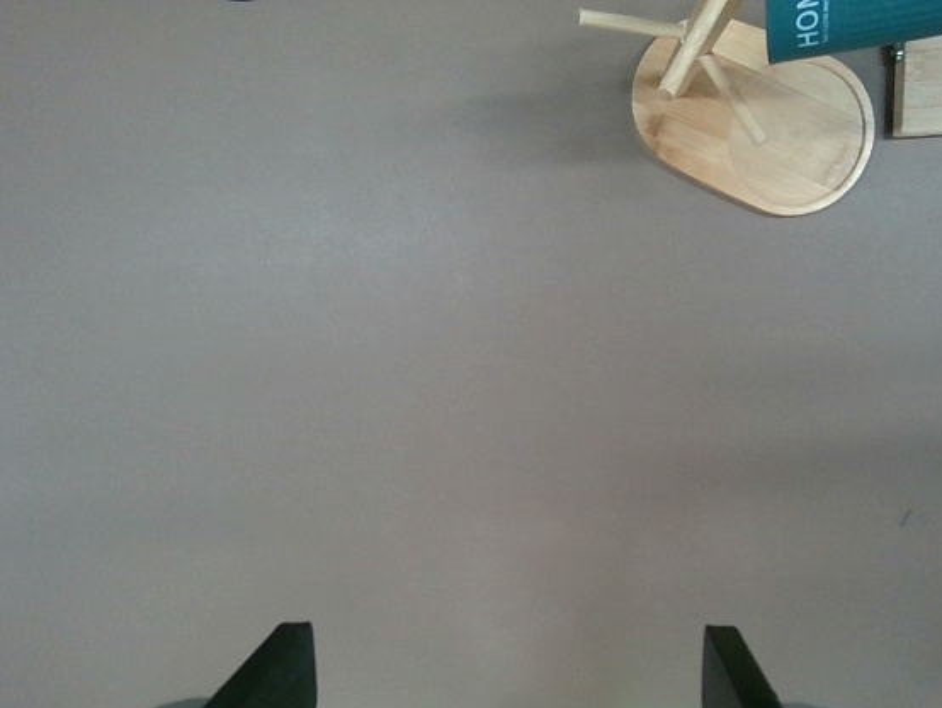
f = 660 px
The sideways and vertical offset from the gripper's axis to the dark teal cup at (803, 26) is 14.9cm to the right and 25.8cm up.
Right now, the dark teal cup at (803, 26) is 37.0cm from the gripper tips.
